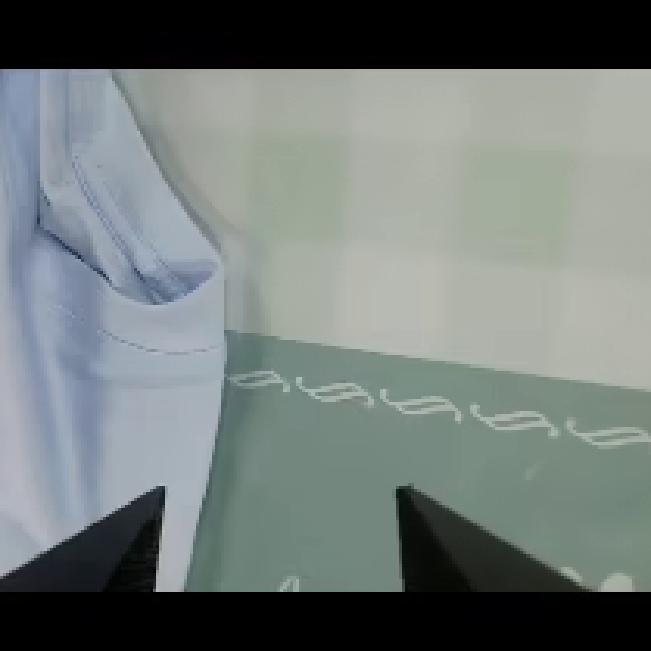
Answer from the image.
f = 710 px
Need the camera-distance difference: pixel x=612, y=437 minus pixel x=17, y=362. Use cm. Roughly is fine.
-5

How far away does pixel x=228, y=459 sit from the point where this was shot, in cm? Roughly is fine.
32

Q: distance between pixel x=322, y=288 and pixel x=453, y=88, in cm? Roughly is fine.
9

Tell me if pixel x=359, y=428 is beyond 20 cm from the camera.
Yes

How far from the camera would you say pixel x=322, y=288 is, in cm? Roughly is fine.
29

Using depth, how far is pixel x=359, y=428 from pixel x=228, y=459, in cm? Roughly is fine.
6

